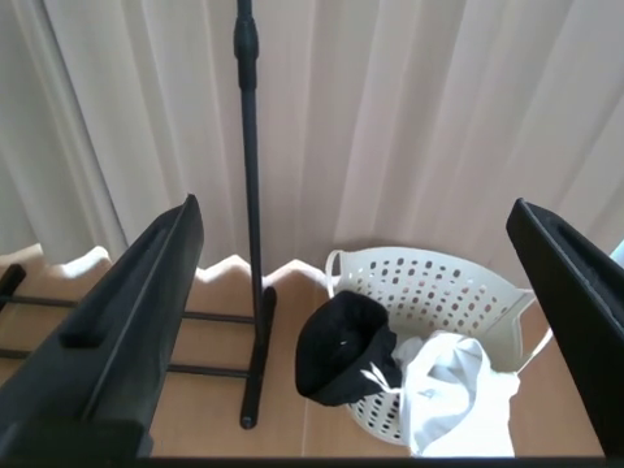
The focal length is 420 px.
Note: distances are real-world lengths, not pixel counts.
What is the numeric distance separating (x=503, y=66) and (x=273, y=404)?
927mm

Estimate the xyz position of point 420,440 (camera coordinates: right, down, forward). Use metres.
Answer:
(0.182, 0.346, 0.703)

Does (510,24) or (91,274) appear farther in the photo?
(91,274)

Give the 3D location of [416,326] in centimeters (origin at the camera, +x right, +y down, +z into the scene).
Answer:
(29.9, 26.5, 120.3)

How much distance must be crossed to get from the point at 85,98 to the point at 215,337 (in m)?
0.672

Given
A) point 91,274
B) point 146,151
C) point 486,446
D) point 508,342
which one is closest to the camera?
point 486,446

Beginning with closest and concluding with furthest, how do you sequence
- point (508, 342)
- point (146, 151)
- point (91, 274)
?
1. point (508, 342)
2. point (146, 151)
3. point (91, 274)

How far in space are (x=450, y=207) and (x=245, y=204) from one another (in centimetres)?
55.3

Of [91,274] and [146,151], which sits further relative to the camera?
[91,274]

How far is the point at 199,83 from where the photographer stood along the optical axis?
0.941m

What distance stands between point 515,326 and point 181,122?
34.40 inches

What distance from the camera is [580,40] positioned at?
0.786m

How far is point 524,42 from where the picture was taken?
0.795 meters

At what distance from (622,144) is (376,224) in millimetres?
612

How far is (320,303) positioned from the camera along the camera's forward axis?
1.303m

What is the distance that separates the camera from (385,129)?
0.971 metres

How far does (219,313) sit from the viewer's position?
48.94 inches

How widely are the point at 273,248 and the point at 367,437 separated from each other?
22.55 inches

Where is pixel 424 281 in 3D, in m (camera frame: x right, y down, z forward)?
(0.287, 0.121, 1.076)

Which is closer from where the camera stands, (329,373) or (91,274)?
(329,373)

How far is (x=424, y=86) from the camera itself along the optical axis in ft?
2.897

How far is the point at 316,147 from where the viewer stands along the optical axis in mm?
1042

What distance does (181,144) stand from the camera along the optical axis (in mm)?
1015
